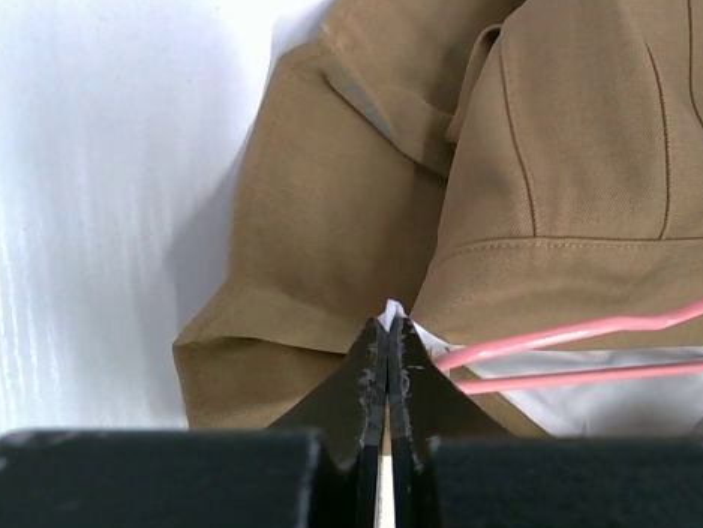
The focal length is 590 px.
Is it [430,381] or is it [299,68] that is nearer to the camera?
[430,381]

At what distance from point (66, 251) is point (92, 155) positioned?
1.19 inches

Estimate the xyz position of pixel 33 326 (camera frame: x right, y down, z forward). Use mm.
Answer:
(-95, 19, 183)

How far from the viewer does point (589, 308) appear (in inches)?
6.93

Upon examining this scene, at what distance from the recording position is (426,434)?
0.257 ft

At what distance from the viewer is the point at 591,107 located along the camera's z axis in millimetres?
164

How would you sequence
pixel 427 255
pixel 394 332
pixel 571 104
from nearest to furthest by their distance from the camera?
pixel 394 332 < pixel 571 104 < pixel 427 255

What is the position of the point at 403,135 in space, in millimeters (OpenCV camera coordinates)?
(19, -45, 207)

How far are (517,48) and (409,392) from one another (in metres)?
0.128

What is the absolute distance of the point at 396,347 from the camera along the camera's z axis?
0.122 m

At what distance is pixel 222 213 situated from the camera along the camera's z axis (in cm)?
19.7

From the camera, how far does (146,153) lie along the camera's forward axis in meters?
0.189

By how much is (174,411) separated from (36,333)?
1.88 inches

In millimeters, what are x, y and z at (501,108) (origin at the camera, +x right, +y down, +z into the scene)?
(45, -47, 173)

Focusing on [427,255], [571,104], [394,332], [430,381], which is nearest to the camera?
[430,381]

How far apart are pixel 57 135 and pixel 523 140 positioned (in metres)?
0.139

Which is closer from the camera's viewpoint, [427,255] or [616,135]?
[616,135]

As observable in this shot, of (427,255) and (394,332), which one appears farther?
(427,255)

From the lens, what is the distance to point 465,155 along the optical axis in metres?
0.178

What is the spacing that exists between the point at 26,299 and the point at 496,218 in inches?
5.57

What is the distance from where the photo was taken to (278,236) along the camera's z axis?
201 millimetres

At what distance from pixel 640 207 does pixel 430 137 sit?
0.077 m

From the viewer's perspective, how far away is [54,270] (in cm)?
18.4
